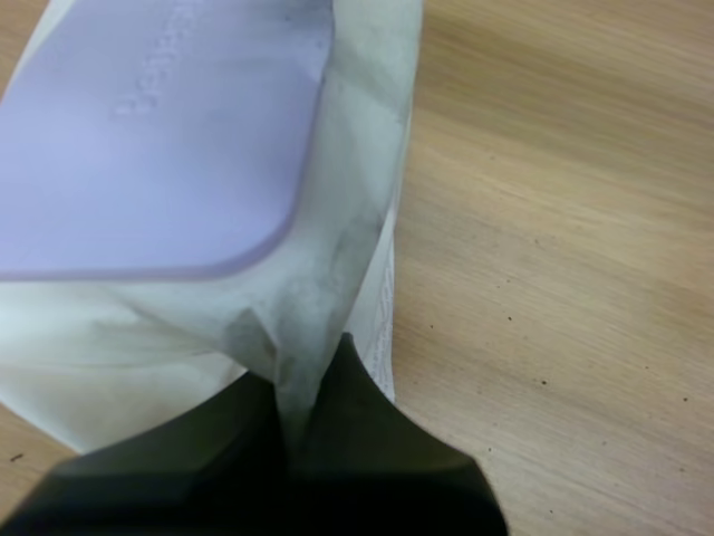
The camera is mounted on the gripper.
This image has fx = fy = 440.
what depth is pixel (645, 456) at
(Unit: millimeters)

149

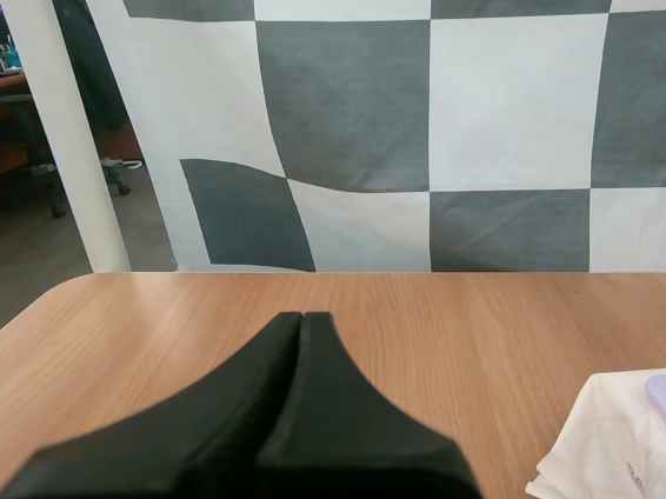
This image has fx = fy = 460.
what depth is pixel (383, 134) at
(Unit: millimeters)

437

